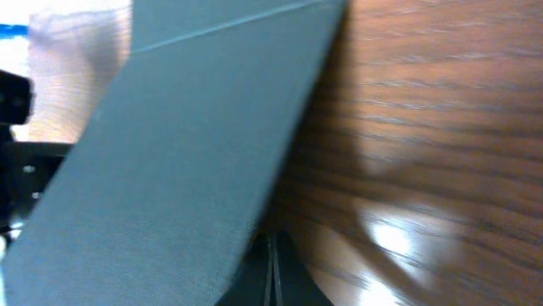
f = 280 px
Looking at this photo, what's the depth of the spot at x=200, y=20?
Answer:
16.0 cm
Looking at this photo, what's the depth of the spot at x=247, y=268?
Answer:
7.0 cm
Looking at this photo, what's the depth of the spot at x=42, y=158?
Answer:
22.1 cm
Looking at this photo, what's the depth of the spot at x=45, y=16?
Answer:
51.2 cm
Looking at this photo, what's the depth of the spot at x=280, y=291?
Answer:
6.1 cm
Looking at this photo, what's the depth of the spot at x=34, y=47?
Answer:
61.3 cm
